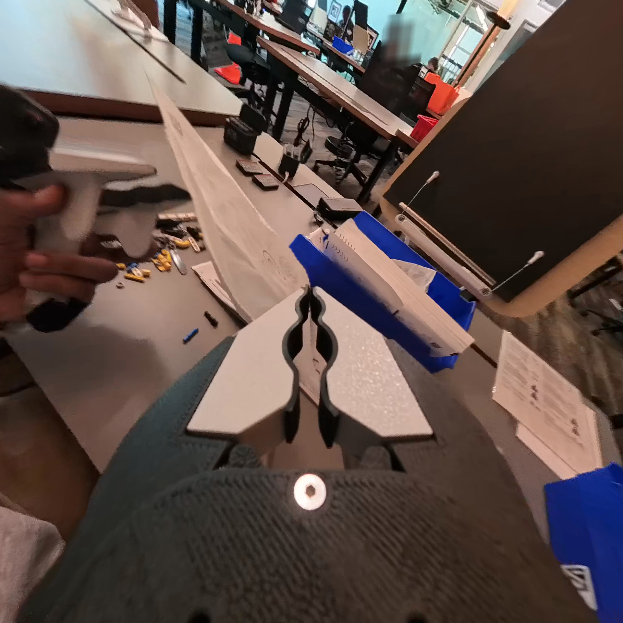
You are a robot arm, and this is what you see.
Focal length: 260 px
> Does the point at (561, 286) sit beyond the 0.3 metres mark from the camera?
Yes
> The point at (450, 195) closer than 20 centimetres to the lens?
No
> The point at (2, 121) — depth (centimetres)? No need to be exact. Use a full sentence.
The range from the camera to the point at (2, 121) is 21 centimetres.
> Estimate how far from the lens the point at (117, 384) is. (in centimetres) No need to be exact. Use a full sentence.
The point at (117, 384) is at a depth of 27 centimetres.
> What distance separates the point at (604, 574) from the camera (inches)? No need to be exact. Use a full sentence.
The point at (604, 574) is at a depth of 11 inches.
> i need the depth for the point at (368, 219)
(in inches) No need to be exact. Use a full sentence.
Looking through the camera, the point at (368, 219) is about 21 inches away.
